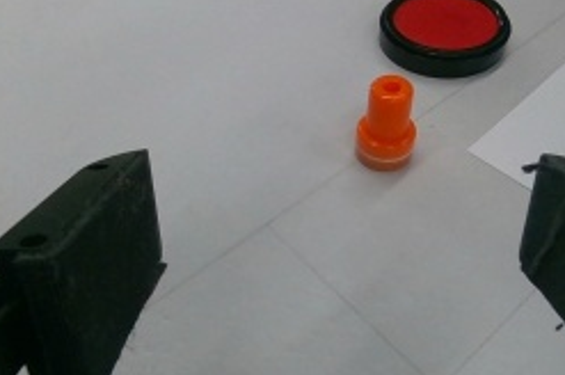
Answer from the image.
Prompt: If this photo were cut into a left photo and a right photo, which one, left or right, would the red disc mostly fit into?
Response: Right.

Prompt: With the camera held level facing south, which way from centre lies the red disc, west or east?
Response: West.

